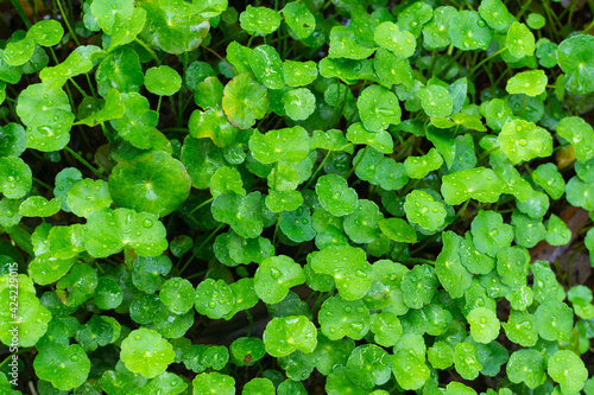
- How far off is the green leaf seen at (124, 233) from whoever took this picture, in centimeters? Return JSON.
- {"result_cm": 28}
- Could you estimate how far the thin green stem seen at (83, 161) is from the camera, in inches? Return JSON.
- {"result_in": 12}
